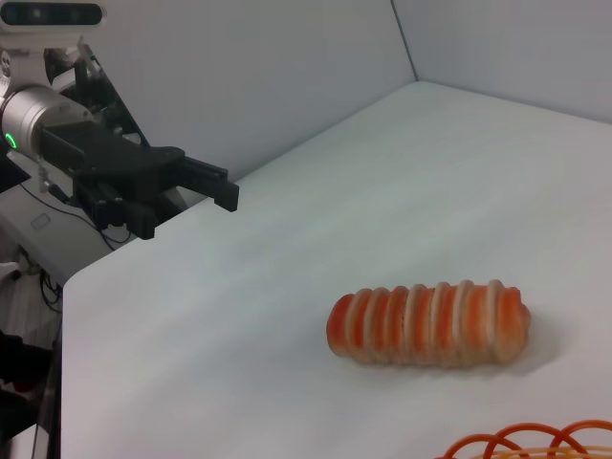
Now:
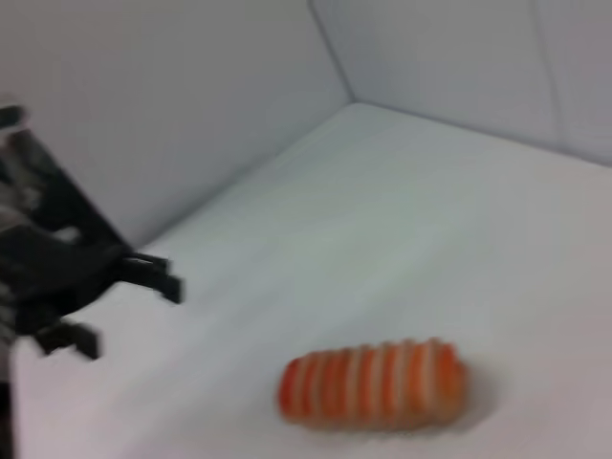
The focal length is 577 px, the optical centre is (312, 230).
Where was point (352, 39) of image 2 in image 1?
[425, 13]
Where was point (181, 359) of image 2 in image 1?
[228, 300]
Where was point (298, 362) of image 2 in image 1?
[352, 297]
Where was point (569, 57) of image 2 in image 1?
out of view
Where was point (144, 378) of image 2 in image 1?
[190, 316]
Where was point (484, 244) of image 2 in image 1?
[553, 206]
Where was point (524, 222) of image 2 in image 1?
[597, 186]
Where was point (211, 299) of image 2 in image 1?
[262, 250]
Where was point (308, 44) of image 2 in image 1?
[379, 18]
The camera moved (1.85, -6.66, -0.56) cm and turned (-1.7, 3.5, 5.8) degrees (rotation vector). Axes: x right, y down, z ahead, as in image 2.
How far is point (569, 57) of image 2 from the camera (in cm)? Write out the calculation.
Same point in image 1: out of view, so can't triangulate
Estimated depth ≈ 48.6 cm
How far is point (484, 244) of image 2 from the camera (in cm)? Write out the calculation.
Same point in image 1: (553, 206)
Lens distortion: small
Corrected for the turn = (553, 206) rotated by (1.7, -3.5, -5.8) degrees = (509, 168)
Disparity in y = 168 - 244 = -76 px
Pixels from centre = 168 - 230 = -62 px
Depth = (focal length × move down - pixels from centre × move ahead) / disparity = (577 × (-6.66) - (-62) × (-0.56)) / (-76) = (-3842.82 - 34.72) / (-76) = -3877.54 / (-76) = 51.0 cm
